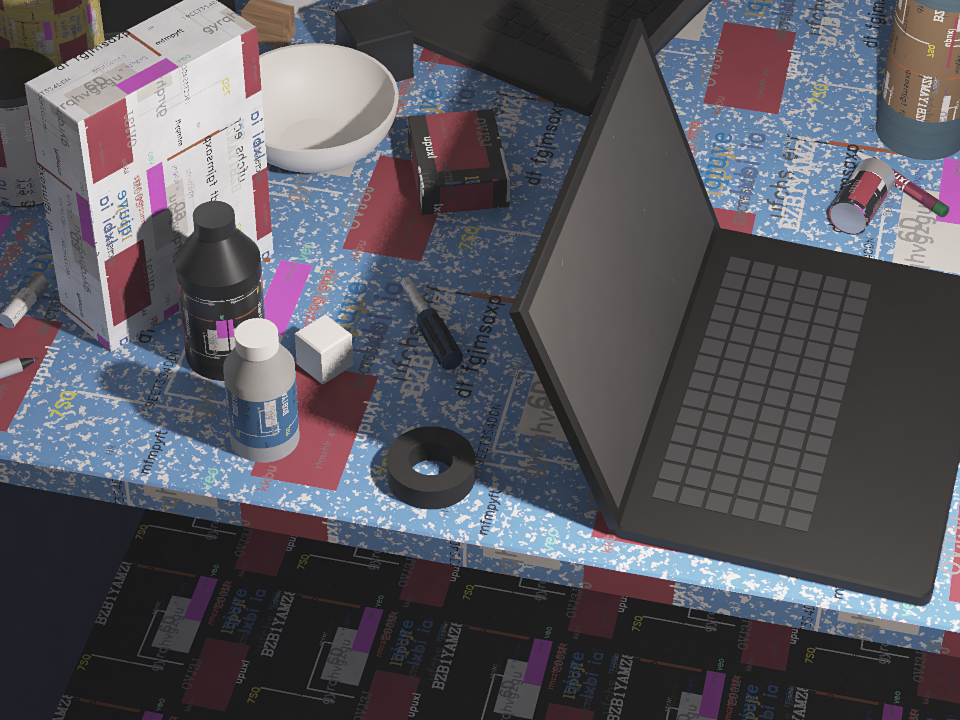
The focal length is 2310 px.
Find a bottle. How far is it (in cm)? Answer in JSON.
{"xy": [261, 393], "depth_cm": 161.9}
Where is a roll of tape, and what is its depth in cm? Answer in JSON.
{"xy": [431, 486], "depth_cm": 162.8}
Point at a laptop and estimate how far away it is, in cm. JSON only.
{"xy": [739, 366], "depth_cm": 172.4}
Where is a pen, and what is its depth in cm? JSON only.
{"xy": [915, 191], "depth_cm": 187.3}
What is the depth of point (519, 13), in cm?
203.4
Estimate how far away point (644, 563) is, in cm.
160.5
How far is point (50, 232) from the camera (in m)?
1.718
